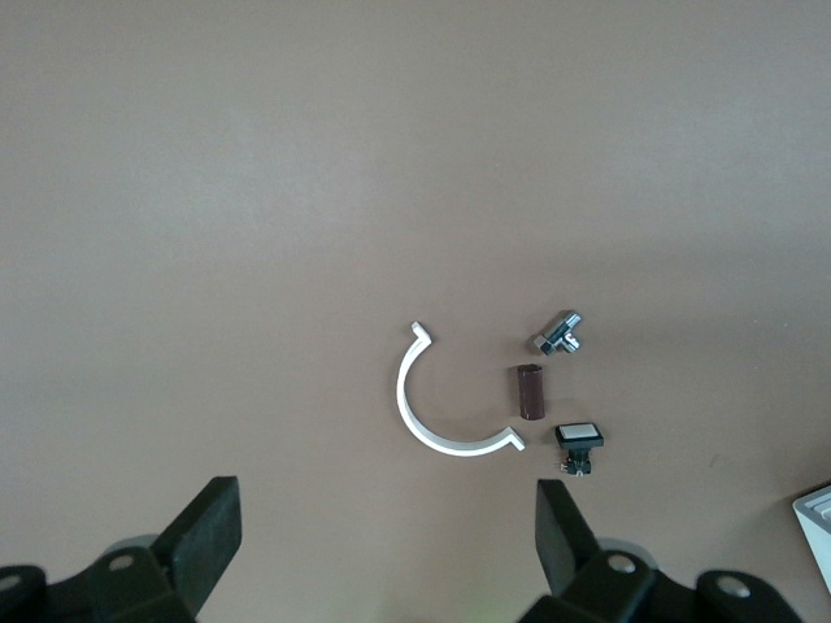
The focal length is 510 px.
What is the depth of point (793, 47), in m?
0.53
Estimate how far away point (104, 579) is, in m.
0.10
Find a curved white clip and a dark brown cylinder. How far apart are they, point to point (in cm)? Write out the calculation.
Curved white clip: at (460, 448), depth ≈ 61.0 cm
Dark brown cylinder: at (533, 399), depth ≈ 58.8 cm
Offset across the image ≈ 10.5 cm
Depth offset = 61.0 - 58.8 = 2.2 cm
Straight-line distance = √(offset across the image² + depth offset²) = √(10.5² + 2.2²) = 10.7 cm
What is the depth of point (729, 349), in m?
0.60
